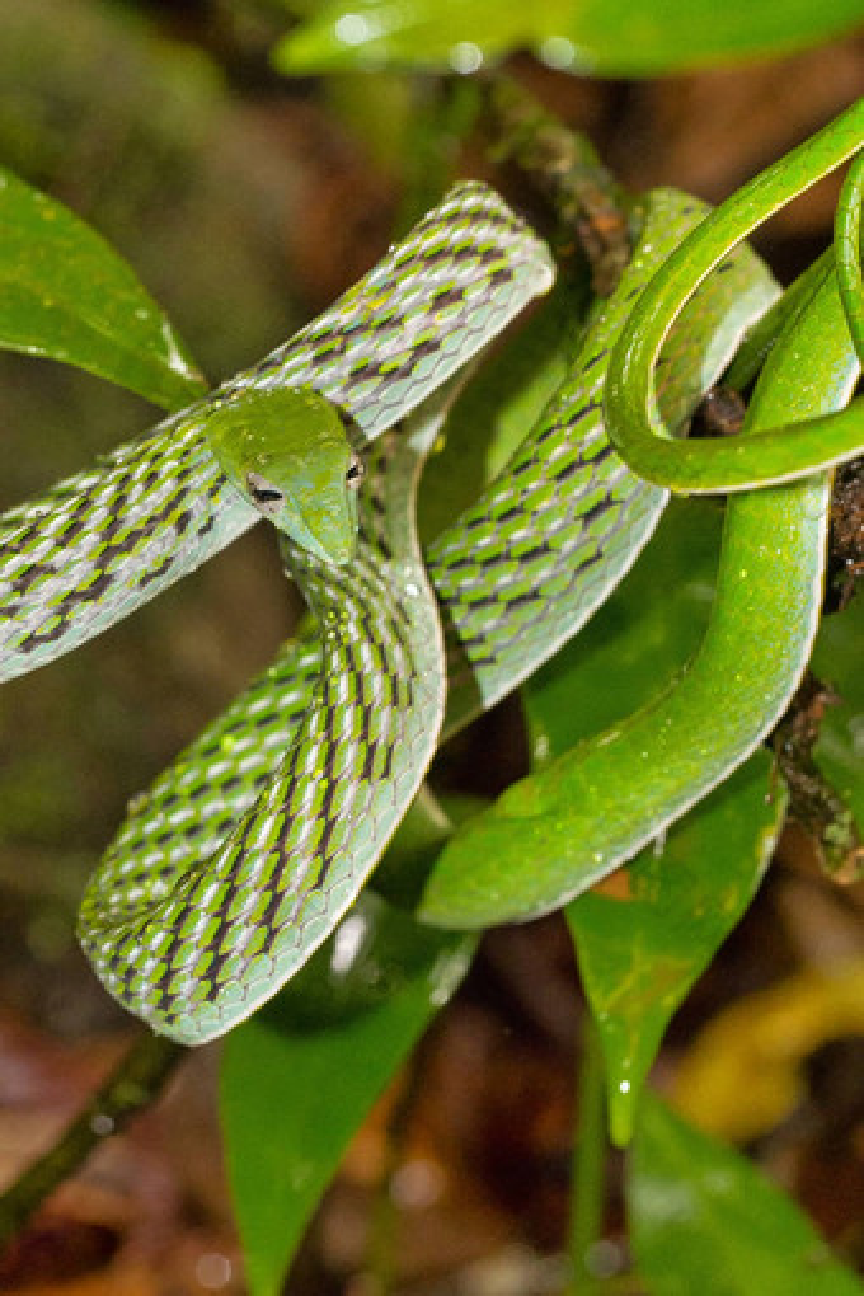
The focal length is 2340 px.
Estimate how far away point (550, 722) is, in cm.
30.8
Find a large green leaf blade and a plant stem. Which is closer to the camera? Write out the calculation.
Large green leaf blade: pixel (669, 926), depth: about 29.2 cm
Plant stem: pixel (565, 179), depth: about 33.4 cm
Comparison: 29.2 < 33.4
Closer to the camera: large green leaf blade
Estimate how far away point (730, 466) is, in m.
0.24
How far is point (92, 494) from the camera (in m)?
0.29
